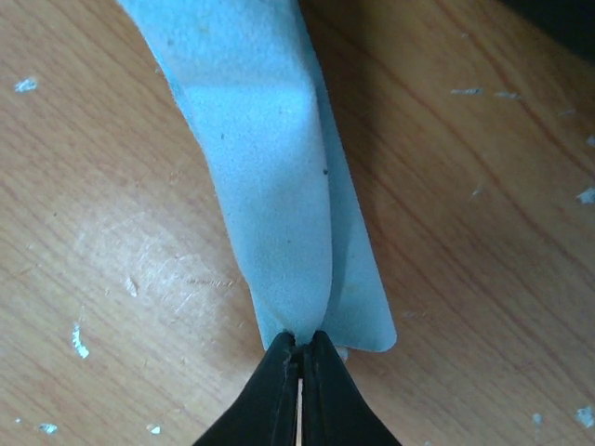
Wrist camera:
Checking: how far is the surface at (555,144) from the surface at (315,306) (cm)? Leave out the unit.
6.8
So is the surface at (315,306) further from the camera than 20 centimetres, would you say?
Nope.
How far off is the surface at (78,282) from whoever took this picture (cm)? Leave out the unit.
9.8
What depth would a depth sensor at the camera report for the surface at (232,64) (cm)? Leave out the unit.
7.2
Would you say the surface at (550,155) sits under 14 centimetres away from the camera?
Yep.
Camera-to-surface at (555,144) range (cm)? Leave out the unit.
8.3
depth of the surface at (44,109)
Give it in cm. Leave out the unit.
8.9
